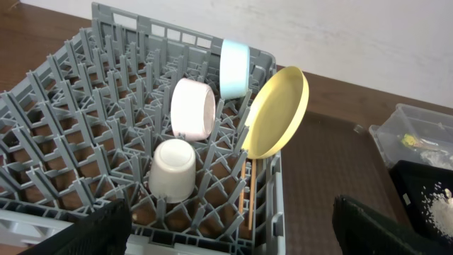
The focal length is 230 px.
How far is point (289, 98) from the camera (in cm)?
41.5
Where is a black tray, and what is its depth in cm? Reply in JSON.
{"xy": [414, 176], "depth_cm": 56.5}
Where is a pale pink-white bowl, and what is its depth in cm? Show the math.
Pixel: (192, 113)
Opposite edges: (192, 81), (192, 140)
Apparent size = 140 − 81 = 59 px
Physical size ≈ 10.2 cm
Depth = focal length × physical size / apparent size = 230 × 10.2 / 59 = 39.8 cm
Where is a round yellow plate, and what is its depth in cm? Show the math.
Pixel: (279, 105)
Opposite edges: (253, 158), (298, 68)
Apparent size = √((298 − 253)² + (158 − 68)²) = 101 px
Physical size ≈ 17.5 cm
Depth = focal length × physical size / apparent size = 230 × 17.5 / 101 = 39.9 cm
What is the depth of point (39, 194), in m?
0.346
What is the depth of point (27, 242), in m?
0.288
